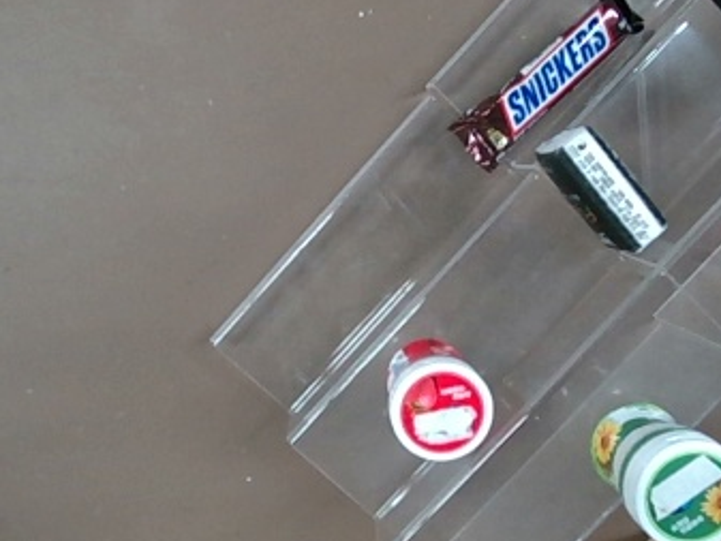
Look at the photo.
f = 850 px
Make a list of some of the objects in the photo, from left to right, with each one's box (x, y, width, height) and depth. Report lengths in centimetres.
1. white red round container: [387, 338, 107, 124]; 39.3 cm
2. chocolate bar: [535, 126, 133, 126]; 42.0 cm

